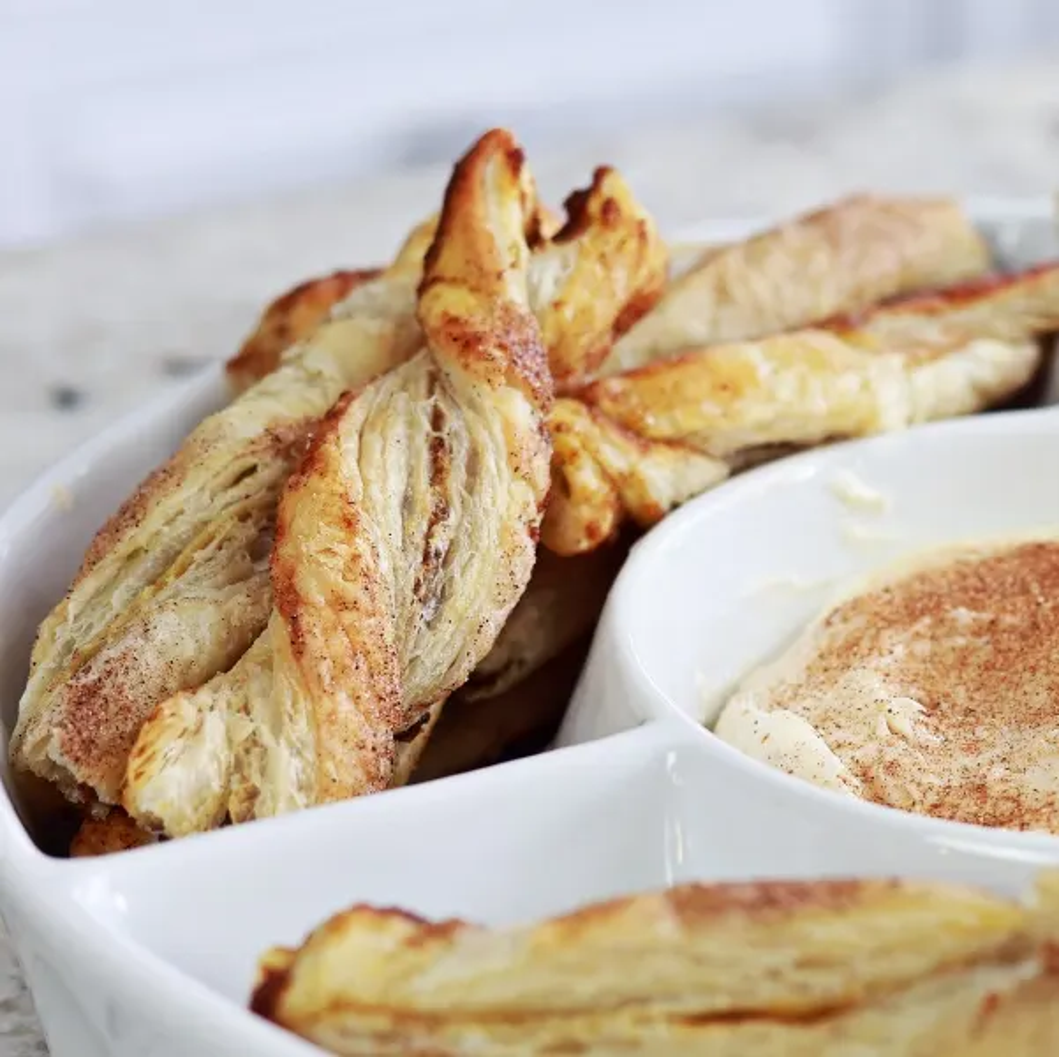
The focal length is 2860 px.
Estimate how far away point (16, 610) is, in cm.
46.0
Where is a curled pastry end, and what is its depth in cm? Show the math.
Pixel: (487, 273)
Endpoints: (483, 136), (490, 386)
Size in pixels = √((490 - 483)² + (386 - 136)²) = 250 px
True size ≈ 3.9 cm
Depth = focal length · true size / size in pixels = 2860 · 3.9 / 250 = 44.6 cm
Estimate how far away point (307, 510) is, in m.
0.41
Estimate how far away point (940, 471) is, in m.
0.49
